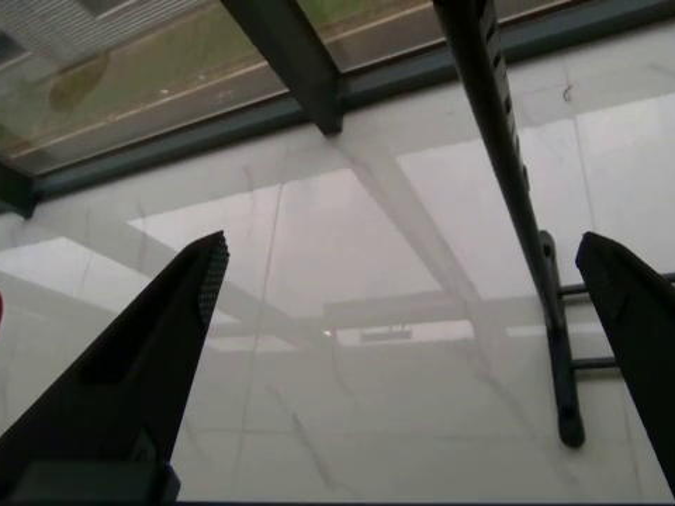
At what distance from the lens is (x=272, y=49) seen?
1028mm

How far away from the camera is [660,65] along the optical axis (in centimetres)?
95.2

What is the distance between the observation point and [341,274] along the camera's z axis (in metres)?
1.11

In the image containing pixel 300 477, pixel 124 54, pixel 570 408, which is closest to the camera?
pixel 570 408

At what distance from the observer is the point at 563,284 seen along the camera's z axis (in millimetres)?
864

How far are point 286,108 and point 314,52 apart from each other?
18.8 cm

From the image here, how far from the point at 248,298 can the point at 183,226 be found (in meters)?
0.34

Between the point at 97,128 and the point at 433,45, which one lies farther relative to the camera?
the point at 97,128

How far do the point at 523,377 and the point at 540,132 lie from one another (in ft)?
1.80

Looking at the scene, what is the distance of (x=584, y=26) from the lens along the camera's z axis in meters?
1.01

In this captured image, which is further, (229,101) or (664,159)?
(229,101)

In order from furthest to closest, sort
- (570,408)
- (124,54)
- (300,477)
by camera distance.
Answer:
(124,54) → (300,477) → (570,408)

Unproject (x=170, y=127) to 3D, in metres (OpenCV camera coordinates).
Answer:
(-0.511, -0.387, 1.441)

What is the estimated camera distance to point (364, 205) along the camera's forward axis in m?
1.15

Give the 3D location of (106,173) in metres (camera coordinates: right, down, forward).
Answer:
(-0.767, -0.264, 1.566)

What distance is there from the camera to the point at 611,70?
1.00 meters

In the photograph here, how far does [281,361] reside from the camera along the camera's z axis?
1.09m

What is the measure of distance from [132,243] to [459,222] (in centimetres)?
99.4

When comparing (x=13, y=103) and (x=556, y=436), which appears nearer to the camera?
(x=556, y=436)

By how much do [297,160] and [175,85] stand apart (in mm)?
394

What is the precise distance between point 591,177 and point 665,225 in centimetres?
17.0

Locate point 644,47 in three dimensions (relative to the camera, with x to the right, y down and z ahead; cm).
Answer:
(68.1, -45.8, 98.3)

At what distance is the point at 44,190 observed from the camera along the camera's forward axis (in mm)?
1700
